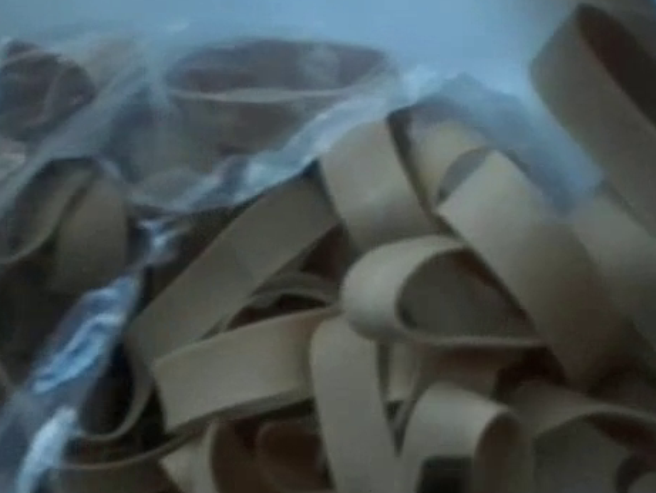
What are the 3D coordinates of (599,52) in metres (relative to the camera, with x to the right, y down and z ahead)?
(0.042, -0.030, 0.161)

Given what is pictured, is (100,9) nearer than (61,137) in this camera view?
No

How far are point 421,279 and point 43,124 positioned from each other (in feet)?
0.309

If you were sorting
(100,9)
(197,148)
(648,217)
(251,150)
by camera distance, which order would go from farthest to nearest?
(100,9)
(197,148)
(251,150)
(648,217)

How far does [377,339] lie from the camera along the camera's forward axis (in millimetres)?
163

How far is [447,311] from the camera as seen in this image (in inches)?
6.44

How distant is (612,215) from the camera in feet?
0.539

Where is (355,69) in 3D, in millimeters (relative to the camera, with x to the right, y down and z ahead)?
(6, -32, 197)

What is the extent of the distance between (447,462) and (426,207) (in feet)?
0.144

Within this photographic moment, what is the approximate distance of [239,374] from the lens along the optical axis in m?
0.200

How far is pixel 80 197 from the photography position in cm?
22.6

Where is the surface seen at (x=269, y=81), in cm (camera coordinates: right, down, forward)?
(-1.0, -3.0, 20.2)

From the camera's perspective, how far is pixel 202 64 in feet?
0.717

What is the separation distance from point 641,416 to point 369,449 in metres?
0.047

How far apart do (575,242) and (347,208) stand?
3.9cm

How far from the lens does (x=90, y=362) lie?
163 millimetres

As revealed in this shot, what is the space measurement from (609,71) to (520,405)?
0.057 meters

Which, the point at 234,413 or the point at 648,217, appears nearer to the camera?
the point at 648,217

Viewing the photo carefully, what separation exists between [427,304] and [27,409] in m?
0.061

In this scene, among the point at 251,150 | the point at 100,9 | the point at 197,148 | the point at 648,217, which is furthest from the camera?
the point at 100,9

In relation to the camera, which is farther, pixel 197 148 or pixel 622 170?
pixel 197 148

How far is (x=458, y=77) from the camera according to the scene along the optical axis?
181 millimetres

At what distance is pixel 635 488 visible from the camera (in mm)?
191
